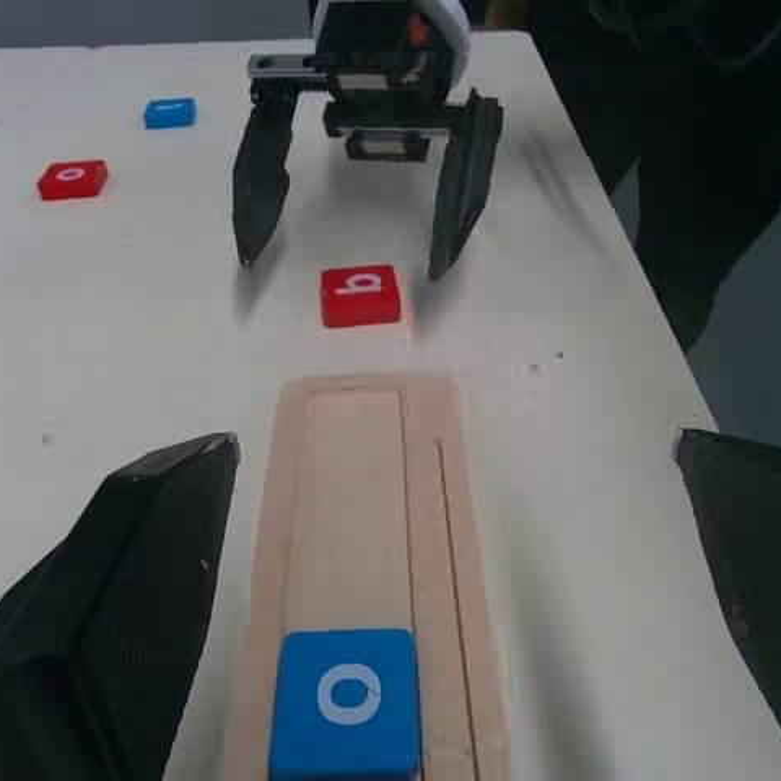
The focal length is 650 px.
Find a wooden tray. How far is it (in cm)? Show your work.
Pixel: (368, 537)
Edges: (253, 578), (482, 578)
Size in the image = 482 − 253 = 229 px
Real size ≈ 6.0 cm
Depth = focal length × real size / size in the image = 650 × 6.0 / 229 = 17.0 cm
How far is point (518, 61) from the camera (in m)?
0.53
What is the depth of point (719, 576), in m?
0.09
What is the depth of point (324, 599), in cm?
16.5
